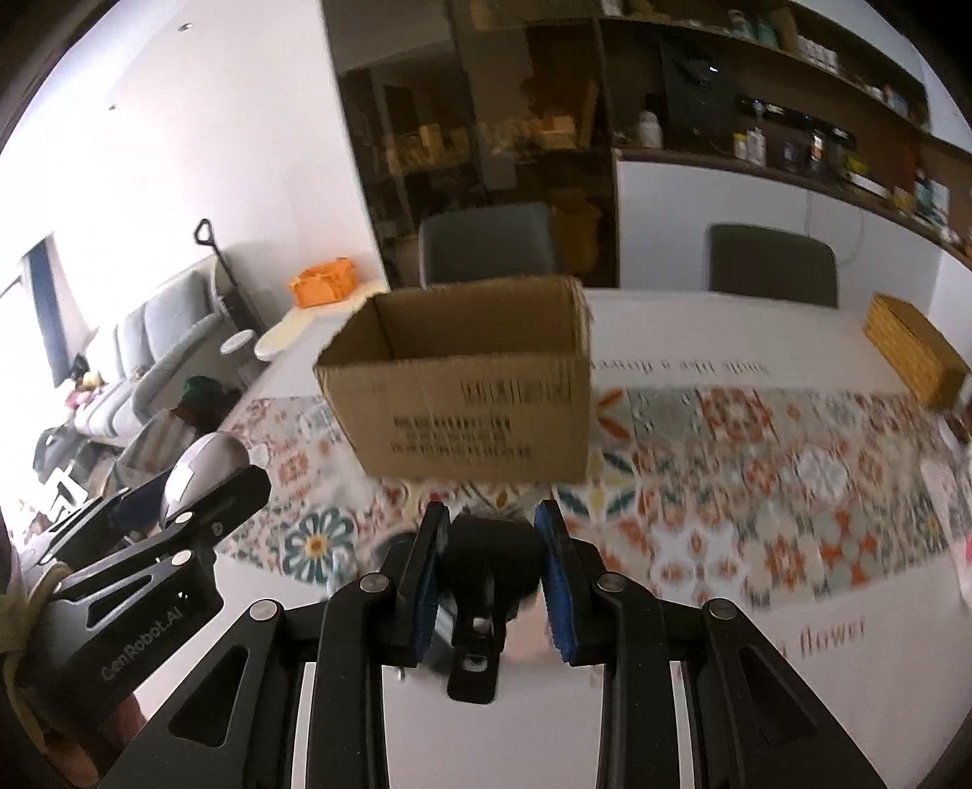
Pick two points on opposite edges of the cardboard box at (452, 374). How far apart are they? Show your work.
True size ≈ 20.2 cm
Opposite edges: (452, 284), (452, 479)
Apparent size = 479 - 284 = 195 px
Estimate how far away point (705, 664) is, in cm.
5.2
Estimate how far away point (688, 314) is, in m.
0.563
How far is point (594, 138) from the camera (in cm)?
88.4
